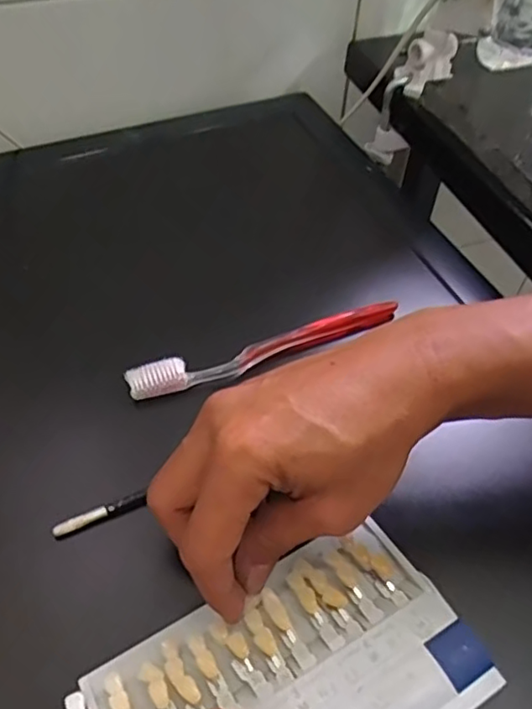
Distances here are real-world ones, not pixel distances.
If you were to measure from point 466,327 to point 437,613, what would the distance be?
5.43 inches

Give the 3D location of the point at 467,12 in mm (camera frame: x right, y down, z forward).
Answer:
(154, -261, 462)

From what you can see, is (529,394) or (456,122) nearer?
(529,394)

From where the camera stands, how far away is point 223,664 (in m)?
0.279

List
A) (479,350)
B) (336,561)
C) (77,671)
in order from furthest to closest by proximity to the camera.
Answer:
(77,671) > (336,561) > (479,350)

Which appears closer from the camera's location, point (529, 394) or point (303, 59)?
point (529, 394)

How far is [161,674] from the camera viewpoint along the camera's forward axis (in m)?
0.271

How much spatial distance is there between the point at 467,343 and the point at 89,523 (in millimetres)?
214

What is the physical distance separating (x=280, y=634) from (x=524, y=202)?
1.064 ft

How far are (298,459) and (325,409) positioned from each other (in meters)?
0.024

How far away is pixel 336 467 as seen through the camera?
25.0 cm

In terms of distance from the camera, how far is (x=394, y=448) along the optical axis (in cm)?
25.9

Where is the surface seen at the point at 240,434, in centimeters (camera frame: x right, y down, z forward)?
(-1.1, 3.3, 24.9)

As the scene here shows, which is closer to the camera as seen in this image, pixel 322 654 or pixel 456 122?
pixel 322 654

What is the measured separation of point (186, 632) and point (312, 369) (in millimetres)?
138

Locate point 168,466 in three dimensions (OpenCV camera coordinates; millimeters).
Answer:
(-46, 53, 283)

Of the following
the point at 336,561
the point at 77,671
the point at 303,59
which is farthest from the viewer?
the point at 303,59

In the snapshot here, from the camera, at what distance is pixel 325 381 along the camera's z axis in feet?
0.860

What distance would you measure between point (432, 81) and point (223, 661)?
455 mm

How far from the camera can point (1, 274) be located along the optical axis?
1.655 feet

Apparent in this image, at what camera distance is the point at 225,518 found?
248mm

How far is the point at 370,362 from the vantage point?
0.265m

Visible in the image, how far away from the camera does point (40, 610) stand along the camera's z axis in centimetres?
47.1
